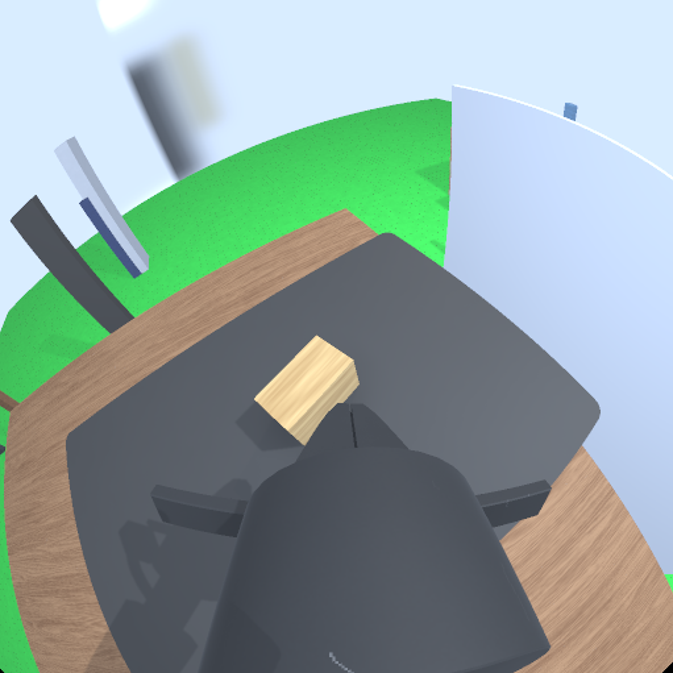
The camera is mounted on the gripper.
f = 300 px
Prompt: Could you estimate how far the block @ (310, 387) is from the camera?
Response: 10.7 inches

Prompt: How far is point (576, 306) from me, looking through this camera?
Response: 17.9 inches

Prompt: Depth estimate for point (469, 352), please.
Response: 12.7 inches

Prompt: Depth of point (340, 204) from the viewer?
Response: 88.1 inches

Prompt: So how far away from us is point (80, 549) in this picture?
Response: 9.1 inches

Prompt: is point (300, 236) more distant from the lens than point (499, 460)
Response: yes

